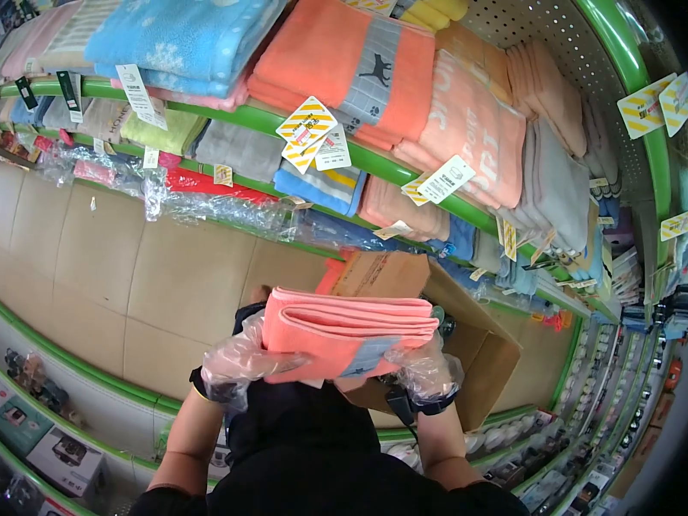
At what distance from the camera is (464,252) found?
71.0cm

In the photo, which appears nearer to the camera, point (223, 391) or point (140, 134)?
point (223, 391)

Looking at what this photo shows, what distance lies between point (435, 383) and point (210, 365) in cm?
29.1

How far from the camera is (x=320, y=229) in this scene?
2.861 feet

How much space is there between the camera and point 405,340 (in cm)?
26.9

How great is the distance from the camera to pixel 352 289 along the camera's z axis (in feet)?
2.48

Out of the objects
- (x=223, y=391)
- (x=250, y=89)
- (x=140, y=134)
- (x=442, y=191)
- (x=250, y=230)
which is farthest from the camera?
(x=250, y=230)

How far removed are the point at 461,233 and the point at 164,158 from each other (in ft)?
2.58

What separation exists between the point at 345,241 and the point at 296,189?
40.1 cm

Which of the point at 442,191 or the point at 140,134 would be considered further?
the point at 140,134

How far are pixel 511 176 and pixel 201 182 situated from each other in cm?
77.3

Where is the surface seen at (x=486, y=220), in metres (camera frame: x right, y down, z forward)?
(0.245, -0.062, 0.407)

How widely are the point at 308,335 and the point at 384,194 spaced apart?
1.172 feet

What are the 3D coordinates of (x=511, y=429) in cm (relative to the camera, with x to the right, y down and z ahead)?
(159.7, 158.7, 172.6)

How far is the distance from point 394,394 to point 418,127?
362 millimetres

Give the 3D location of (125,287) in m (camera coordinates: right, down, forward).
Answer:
(-1.084, 0.155, 0.991)

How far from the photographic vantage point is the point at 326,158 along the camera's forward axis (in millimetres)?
278

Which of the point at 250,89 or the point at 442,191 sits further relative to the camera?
the point at 442,191

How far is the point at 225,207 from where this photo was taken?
2.515 ft

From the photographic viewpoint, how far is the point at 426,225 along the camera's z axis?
533 mm

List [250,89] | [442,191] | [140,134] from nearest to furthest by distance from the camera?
[250,89] → [442,191] → [140,134]

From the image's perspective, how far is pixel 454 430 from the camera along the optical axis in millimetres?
324

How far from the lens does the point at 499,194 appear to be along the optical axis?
306 mm
